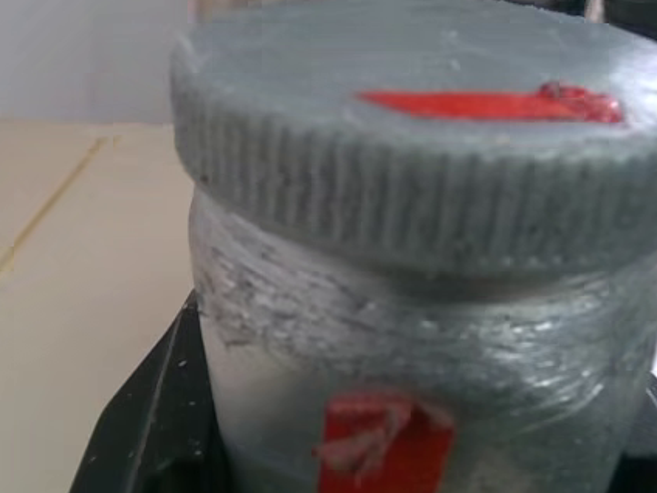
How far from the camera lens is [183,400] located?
6.4 centimetres

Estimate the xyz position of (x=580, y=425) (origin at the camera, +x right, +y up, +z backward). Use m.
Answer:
(0.023, -0.017, -0.056)

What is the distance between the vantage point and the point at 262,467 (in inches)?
2.31

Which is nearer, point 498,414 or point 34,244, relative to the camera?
point 498,414

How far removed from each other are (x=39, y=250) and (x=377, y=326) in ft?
1.332

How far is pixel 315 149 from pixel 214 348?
0.022 metres

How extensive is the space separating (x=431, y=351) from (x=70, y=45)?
857 millimetres

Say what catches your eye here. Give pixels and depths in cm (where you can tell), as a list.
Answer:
- jar [436, 402]
- lid [451, 154]: 5.0 cm

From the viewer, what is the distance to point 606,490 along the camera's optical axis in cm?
6.3

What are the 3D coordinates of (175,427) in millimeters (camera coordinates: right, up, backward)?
(-15, -18, -61)

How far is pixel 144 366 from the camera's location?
69 mm

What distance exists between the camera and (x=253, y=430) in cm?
5.8

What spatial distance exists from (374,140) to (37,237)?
0.423 metres

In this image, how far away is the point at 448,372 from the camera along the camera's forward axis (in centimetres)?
5.3

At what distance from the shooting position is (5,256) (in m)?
0.396

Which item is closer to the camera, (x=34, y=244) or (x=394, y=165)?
(x=394, y=165)

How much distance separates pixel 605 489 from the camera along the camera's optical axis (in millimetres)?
62

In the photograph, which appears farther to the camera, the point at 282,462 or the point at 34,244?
the point at 34,244
